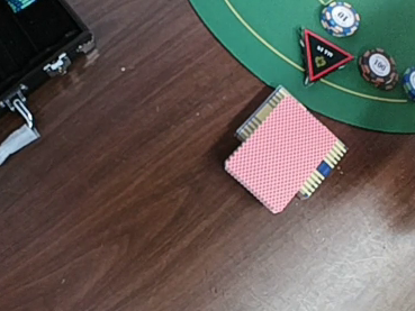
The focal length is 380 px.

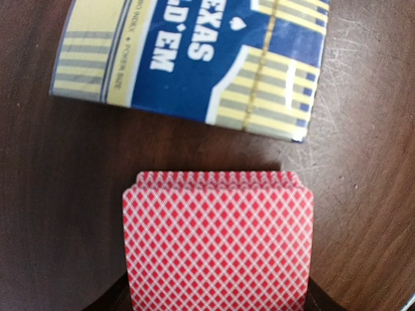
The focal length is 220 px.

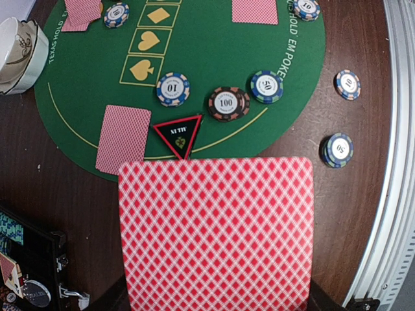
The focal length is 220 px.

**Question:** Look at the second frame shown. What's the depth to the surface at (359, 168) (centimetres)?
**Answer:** Roughly 8.8 centimetres.

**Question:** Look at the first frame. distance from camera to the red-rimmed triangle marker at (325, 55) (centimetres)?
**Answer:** Roughly 37.8 centimetres.

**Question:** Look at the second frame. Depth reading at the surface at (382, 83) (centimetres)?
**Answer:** Roughly 7.9 centimetres.

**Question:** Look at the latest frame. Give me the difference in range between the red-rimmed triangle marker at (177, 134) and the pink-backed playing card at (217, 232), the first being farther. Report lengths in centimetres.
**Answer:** Roughly 18.9 centimetres.

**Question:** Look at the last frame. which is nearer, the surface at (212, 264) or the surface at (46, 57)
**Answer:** The surface at (212, 264).

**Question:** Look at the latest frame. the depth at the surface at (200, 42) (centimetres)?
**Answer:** Roughly 25.8 centimetres.

